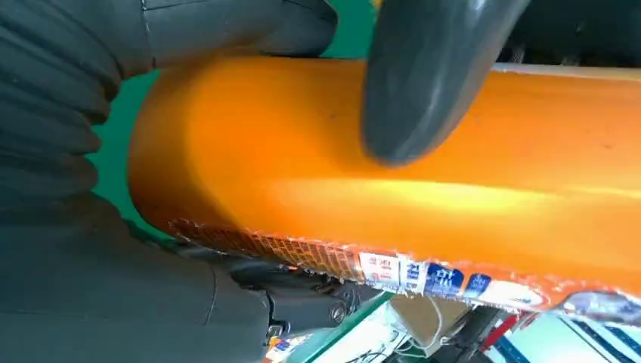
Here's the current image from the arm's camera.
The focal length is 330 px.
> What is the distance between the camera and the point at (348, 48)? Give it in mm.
around 288 millimetres
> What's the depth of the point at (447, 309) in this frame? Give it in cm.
around 71.8 centimetres
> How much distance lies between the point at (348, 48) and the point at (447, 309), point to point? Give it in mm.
around 639 millimetres
